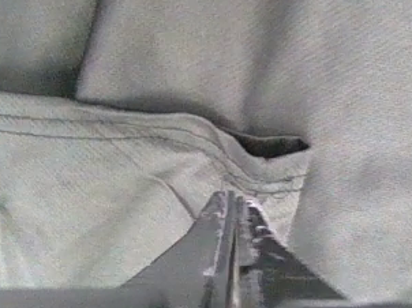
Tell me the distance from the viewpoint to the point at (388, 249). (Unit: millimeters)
204 mm.
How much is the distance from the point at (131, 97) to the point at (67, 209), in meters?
0.056 m.
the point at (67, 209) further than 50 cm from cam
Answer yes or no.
No.
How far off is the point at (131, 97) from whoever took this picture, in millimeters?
191 mm.
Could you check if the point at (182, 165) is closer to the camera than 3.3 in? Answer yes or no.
No.
